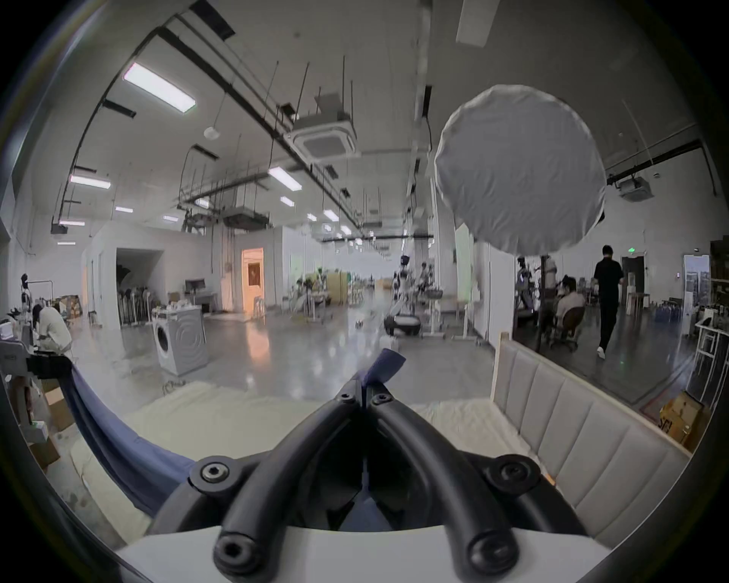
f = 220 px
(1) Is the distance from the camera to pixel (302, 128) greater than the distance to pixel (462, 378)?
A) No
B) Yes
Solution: B) Yes
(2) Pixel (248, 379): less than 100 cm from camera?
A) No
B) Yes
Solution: A) No
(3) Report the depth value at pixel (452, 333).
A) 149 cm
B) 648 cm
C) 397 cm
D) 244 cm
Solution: C) 397 cm
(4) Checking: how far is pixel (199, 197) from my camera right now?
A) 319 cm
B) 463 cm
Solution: B) 463 cm
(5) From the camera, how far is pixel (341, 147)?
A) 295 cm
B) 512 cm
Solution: A) 295 cm
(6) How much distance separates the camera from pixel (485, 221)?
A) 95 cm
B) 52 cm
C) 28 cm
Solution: A) 95 cm
